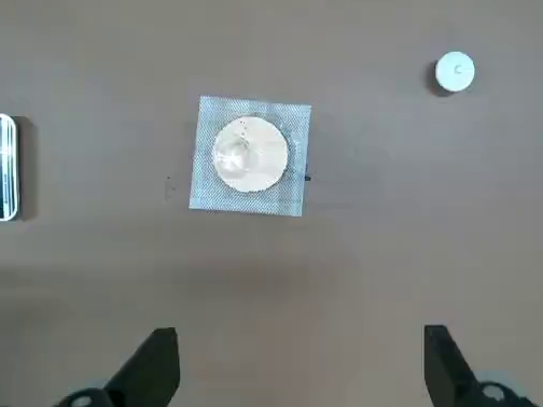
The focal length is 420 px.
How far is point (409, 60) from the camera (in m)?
0.591
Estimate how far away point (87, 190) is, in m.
0.597
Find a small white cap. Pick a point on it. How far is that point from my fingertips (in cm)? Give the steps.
Where the fingertips would meet: pixel (304, 328), depth ≈ 15.6 cm
Small white cap: pixel (454, 72), depth ≈ 56.0 cm
Forward = object depth - fingertip depth = 56.0 - 15.6 = 40.4 cm
Right of the fingertips ≈ 17.8 cm
Down from the fingertips ≈ -20.3 cm
Total distance = sqrt(forward^2 + right^2 + down^2) = sqrt(40.4^2 + 17.8^2 + (-20.3)^2) = 48.6 cm
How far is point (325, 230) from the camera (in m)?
0.600
